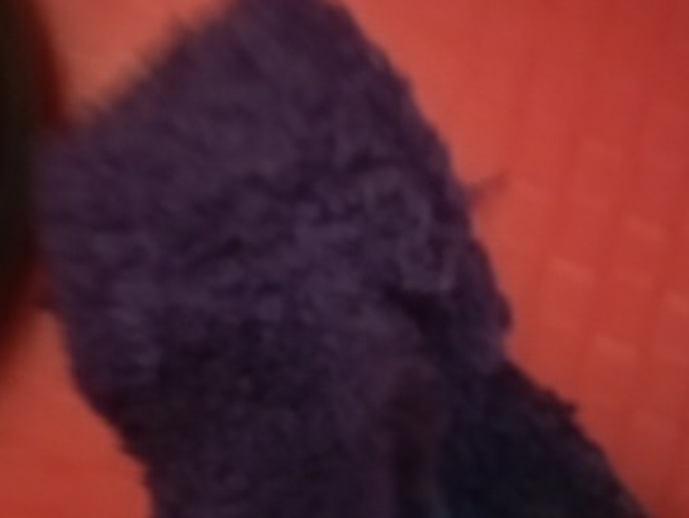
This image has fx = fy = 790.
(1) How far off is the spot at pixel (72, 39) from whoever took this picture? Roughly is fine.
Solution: 11 cm
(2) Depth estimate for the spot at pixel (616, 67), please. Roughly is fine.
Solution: 11 cm
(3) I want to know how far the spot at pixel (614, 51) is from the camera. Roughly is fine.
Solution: 11 cm
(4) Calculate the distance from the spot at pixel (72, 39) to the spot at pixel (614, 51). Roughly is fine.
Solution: 7 cm
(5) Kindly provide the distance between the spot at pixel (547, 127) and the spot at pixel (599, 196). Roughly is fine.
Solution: 1 cm
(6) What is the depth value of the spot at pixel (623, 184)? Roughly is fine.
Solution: 10 cm
